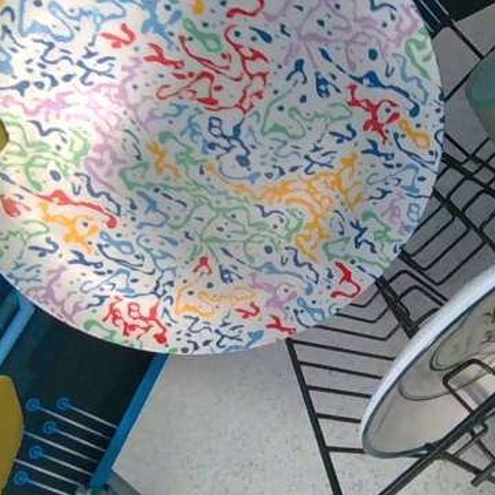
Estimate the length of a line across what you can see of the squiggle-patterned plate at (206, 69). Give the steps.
Real span ≈ 21.9 cm
Edges: (2, 152), (434, 64)
Span in the image = √((434 - 2)² + (152 - 64)²) = 441 px
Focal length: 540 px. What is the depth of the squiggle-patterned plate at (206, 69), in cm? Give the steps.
Distance = focal length · real span / span in the image = 540 · 21.9 / 441 = 26.8 cm
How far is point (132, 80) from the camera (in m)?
0.260
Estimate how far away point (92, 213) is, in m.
0.290
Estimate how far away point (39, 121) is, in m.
0.262
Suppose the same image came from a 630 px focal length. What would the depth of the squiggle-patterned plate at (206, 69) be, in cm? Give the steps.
Distance = focal length · real span / span in the image = 630 · 21.9 / 441 = 31.3 cm
